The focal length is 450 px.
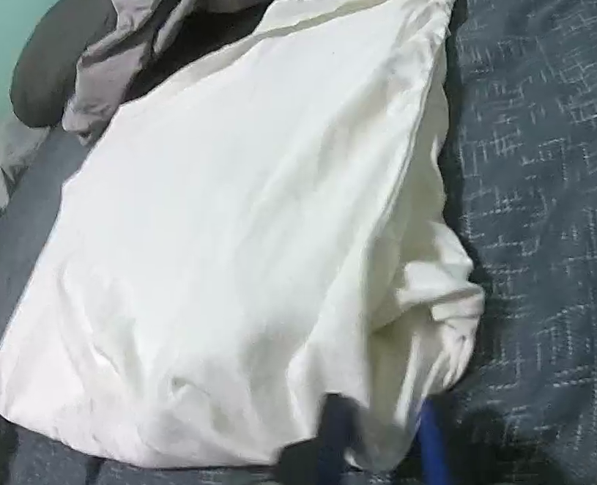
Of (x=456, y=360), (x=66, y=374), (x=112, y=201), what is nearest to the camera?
(x=456, y=360)

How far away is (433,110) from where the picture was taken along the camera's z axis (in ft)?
0.609

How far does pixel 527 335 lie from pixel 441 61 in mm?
141

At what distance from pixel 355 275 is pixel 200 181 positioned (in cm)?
14.9

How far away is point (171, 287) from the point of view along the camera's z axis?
218 mm

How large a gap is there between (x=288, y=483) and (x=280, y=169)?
0.477ft

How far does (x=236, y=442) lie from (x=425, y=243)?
0.098 metres

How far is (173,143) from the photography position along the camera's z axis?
1.030 feet

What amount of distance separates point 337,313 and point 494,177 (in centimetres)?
8.4

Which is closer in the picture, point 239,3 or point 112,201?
point 112,201

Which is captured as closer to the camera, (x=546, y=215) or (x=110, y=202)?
(x=546, y=215)

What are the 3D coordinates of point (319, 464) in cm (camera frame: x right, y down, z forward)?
(0.3, 4.5, 8.4)

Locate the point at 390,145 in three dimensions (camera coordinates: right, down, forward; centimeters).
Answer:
(3.5, -3.8, 17.2)

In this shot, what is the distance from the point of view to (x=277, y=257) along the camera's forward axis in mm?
173

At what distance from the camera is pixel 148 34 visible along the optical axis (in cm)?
49.1

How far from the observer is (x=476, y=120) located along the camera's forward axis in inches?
7.14

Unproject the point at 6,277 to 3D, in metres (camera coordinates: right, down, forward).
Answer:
(-0.494, 0.040, 0.640)

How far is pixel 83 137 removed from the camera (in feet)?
2.176

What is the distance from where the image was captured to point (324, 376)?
0.421ft

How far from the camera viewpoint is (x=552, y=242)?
13.3cm

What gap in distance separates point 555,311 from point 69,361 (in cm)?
29.3

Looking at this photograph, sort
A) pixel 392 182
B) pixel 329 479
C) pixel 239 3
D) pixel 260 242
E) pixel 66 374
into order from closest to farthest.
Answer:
pixel 329 479 < pixel 392 182 < pixel 260 242 < pixel 66 374 < pixel 239 3
